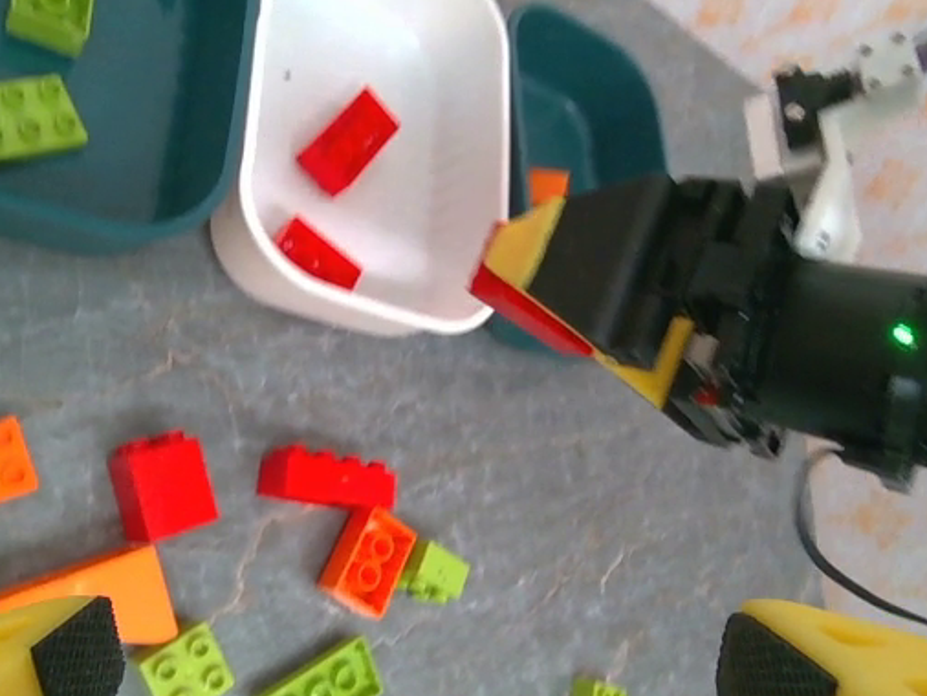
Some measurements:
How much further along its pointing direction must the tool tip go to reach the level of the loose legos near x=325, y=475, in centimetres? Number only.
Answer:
22.3
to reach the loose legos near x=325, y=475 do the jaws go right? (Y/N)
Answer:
N
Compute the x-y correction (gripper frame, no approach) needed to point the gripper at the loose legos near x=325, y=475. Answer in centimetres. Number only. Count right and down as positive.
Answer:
-4.6, 12.9
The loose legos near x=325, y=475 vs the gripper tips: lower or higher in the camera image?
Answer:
higher
